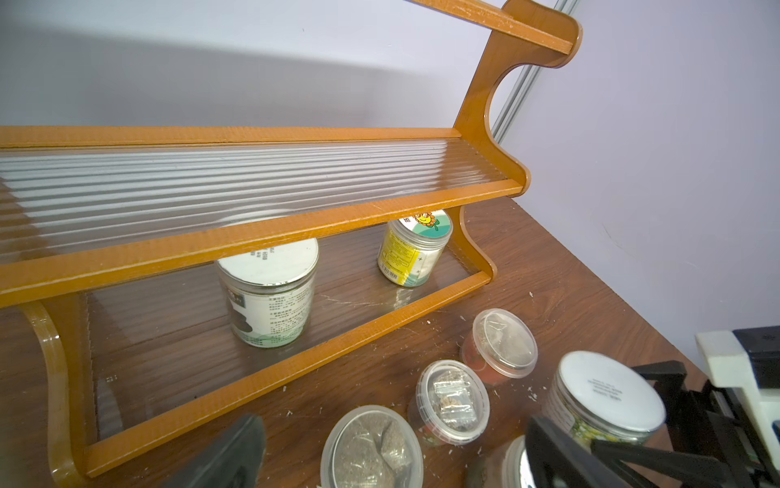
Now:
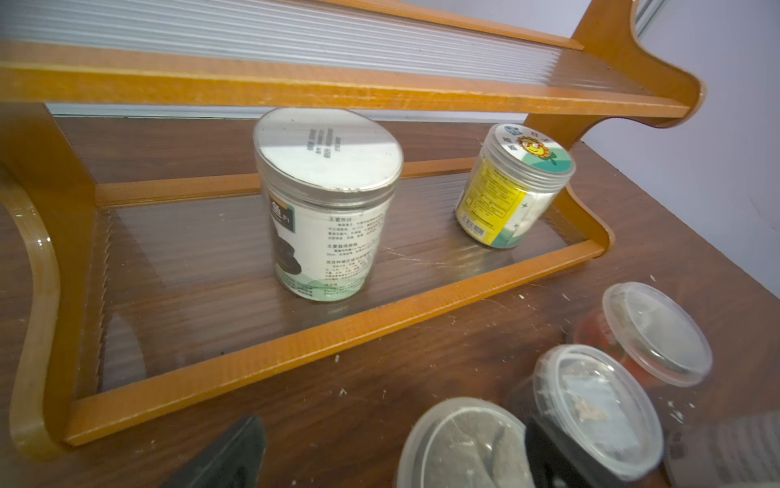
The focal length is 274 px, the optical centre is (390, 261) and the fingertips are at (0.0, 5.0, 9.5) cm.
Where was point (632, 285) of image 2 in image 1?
[493, 310]
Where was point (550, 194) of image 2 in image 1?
[437, 250]
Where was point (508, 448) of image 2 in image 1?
[393, 433]
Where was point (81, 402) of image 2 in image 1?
[92, 447]
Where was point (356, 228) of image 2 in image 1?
[289, 301]
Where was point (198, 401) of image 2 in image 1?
[180, 434]
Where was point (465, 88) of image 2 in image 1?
[349, 217]
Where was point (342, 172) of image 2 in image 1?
[276, 271]
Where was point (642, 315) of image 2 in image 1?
[497, 331]
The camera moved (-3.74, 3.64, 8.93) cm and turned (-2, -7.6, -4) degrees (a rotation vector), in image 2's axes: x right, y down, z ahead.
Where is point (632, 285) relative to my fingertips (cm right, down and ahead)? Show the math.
In image 1: (493, 310)
Lens distortion: small
With the camera's turn undone = (493, 310) rotated by (2, 7.6, 4) degrees = (532, 312)
Disparity in x = 532 - 632 = -100 px
Pixels from centre = 532 - 390 = 142 px
Depth = (focal length × move right - pixels from centre × move ahead) / disparity = (274 × (-3.74) - 142 × 8.93) / (-100) = (-1024.76 - 1268.06) / (-100) = -2292.82 / (-100) = 22.9 cm
Right of the camera ≈ 20.3 cm
Down from the camera ≈ 1.8 cm
From the fingertips = (right, down, depth) - fingertips = (20.3, 1.8, 22.9) - (0.0, 5.0, 9.5) = (20.3, -3.2, 13.4) cm
Is that point where the fingertips would close? no
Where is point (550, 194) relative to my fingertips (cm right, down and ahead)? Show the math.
In image 1: (437, 250)
Lens distortion: small
With the camera's turn undone = (437, 250) rotated by (2, 7.6, 4) degrees = (477, 245)
Disparity in x = 477 - 550 = -73 px
Pixels from centre = 477 - 390 = 87 px
Depth = (focal length × move right - pixels from centre × move ahead) / disparity = (274 × (-3.74) - 87 × 8.93) / (-73) = (-1024.76 - 776.91) / (-73) = -1801.67 / (-73) = 24.7 cm
Right of the camera ≈ 14.5 cm
Down from the camera ≈ -5.6 cm
From the fingertips = (right, down, depth) - fingertips = (14.5, -5.6, 24.7) - (0.0, 5.0, 9.5) = (14.5, -10.6, 15.2) cm
Is that point where the fingertips would close? no
